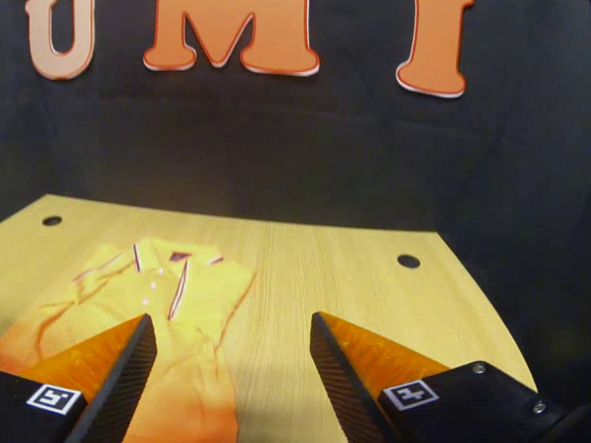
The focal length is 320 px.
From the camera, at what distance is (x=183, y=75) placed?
1.731 ft

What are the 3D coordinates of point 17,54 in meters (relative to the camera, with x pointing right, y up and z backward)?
(-0.661, 0.460, -0.422)

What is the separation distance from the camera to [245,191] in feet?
2.271

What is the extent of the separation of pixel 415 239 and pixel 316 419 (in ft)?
1.748

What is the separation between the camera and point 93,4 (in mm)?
402

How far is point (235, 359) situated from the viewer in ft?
1.144

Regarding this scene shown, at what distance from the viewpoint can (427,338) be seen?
0.406m

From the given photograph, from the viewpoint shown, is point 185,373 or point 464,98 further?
point 464,98

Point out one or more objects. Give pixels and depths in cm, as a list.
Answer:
- shirt (175, 337): 36.0 cm

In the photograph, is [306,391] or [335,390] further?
[306,391]

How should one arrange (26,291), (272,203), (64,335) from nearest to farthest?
(64,335), (26,291), (272,203)

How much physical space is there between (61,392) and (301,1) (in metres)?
0.637

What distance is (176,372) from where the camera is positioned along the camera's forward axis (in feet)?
1.009

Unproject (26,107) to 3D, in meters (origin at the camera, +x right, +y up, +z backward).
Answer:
(-0.650, 0.312, -0.504)

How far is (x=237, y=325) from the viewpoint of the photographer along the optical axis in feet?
1.335

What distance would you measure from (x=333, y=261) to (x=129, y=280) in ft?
1.211

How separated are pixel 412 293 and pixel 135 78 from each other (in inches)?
28.44

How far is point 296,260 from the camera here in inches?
23.01
